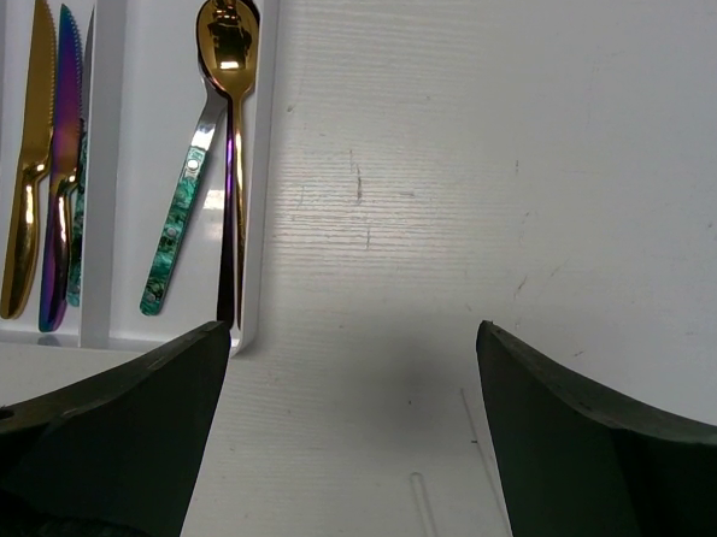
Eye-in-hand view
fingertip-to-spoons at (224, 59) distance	225 mm
